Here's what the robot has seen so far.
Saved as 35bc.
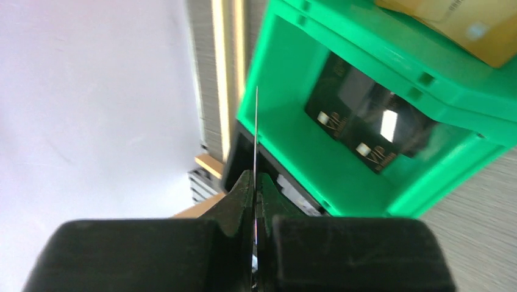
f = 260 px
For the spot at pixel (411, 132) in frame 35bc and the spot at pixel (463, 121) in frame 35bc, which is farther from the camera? the spot at pixel (411, 132) in frame 35bc
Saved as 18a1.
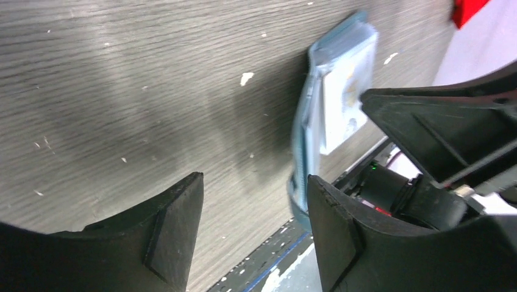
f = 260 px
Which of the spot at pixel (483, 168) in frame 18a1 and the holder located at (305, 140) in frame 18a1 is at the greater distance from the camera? the spot at pixel (483, 168) in frame 18a1
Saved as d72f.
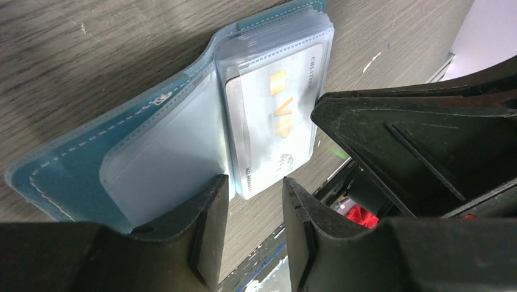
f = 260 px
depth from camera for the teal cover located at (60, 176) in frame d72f 9.4 cm
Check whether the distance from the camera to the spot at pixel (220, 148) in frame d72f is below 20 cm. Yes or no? yes
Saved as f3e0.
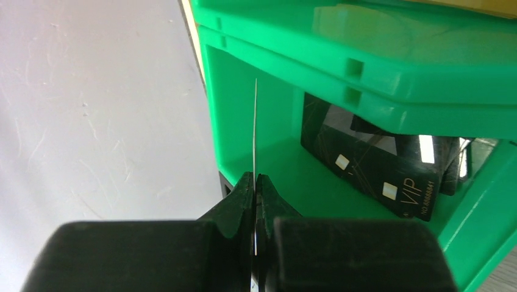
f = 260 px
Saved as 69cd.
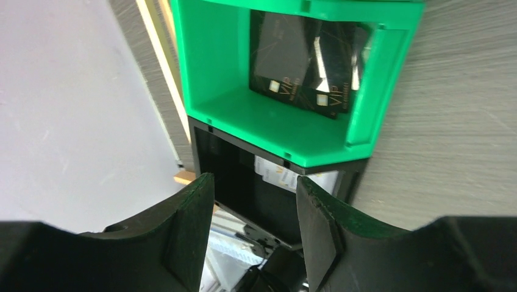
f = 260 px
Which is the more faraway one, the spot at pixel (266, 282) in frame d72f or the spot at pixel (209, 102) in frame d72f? the spot at pixel (266, 282) in frame d72f
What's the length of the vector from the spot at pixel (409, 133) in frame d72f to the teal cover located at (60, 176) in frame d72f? 14.7 cm
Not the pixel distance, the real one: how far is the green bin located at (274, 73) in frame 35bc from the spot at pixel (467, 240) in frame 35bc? 21.8 cm
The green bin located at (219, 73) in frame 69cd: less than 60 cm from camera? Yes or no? yes
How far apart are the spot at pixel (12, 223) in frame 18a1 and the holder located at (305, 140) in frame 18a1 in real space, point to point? 13.5 cm
